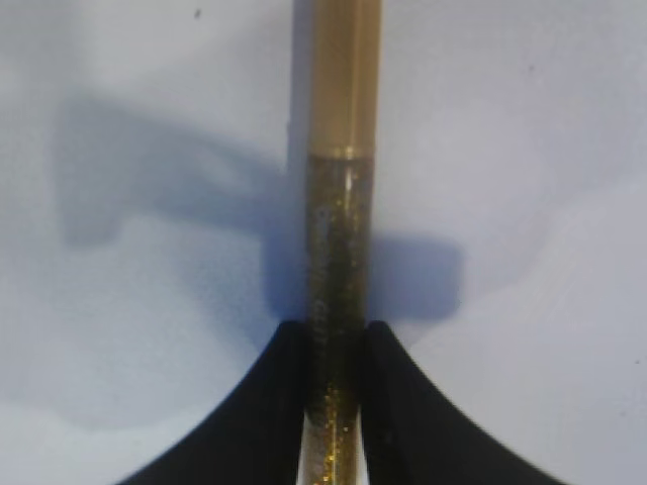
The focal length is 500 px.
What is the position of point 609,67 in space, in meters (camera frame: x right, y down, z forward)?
(0.059, -0.033, 0.104)

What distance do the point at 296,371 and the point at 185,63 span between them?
2.44 inches

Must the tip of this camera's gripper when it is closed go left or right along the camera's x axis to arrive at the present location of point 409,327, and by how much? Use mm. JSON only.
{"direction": "right", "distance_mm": 19}

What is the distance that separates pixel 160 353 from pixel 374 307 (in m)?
0.05

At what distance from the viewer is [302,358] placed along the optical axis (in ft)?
0.34

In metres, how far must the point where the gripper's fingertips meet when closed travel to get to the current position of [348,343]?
0.01

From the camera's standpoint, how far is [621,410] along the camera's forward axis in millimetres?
138

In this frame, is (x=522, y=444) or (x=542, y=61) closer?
(x=542, y=61)

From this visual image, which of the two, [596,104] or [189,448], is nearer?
[189,448]

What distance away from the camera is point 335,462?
114 mm

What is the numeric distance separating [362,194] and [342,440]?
5.6 centimetres

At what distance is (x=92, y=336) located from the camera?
0.11m

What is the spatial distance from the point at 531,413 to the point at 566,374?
0.56 inches

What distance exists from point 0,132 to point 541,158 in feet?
0.36

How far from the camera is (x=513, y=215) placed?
113 mm

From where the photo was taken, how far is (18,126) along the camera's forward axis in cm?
9.4

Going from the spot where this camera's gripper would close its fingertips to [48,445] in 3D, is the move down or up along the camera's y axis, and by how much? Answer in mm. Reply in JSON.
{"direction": "down", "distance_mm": 20}

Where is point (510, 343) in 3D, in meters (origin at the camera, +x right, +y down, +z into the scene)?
(0.047, 0.029, 0.125)

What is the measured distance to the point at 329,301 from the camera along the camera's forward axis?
0.11 m

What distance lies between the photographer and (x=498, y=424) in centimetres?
13.4

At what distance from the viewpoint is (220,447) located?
2.74 inches

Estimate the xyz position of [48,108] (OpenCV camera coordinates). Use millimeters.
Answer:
(-51, -22, 94)

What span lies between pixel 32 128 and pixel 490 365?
0.379 ft

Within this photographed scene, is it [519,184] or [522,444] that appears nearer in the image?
[519,184]

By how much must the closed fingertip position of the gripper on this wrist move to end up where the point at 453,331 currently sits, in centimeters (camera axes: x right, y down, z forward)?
(3.0, -0.6, 0.2)

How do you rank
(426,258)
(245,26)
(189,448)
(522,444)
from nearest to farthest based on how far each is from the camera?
(189,448) < (245,26) < (426,258) < (522,444)

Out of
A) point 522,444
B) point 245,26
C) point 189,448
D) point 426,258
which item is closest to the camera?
point 189,448
